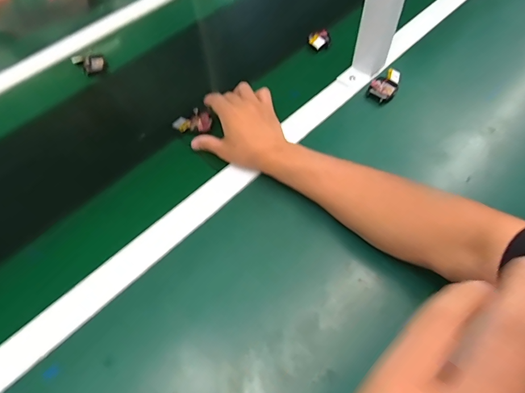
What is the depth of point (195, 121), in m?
0.521
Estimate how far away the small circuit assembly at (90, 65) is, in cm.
61.5
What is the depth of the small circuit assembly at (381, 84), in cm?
55.7
